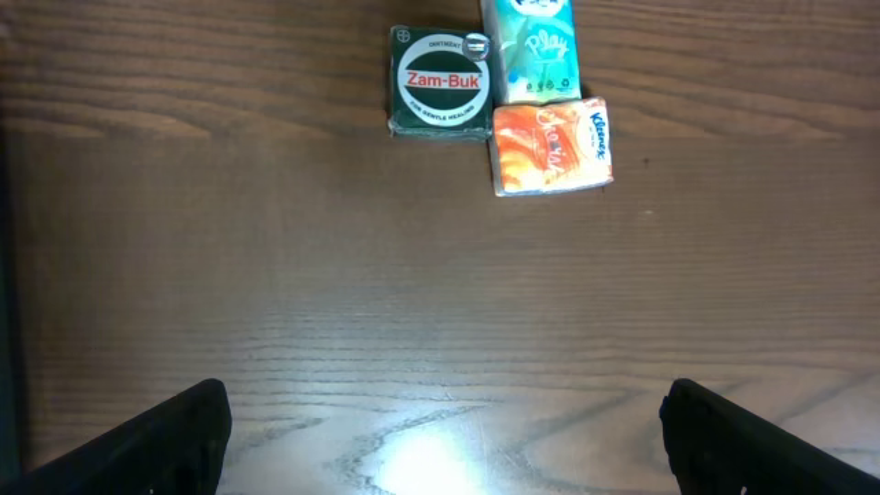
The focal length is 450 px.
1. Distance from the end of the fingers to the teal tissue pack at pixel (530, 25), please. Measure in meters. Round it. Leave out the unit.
0.25
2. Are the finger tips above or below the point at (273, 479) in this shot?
above
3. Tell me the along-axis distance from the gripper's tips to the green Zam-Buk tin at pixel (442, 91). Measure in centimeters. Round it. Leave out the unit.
21
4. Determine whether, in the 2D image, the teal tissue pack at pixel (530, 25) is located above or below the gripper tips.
above
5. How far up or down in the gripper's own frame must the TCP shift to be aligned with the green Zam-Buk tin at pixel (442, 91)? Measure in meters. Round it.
up 0.04
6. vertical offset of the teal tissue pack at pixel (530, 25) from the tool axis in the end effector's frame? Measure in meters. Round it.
up 0.08
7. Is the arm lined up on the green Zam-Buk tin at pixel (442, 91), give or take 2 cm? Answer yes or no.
no
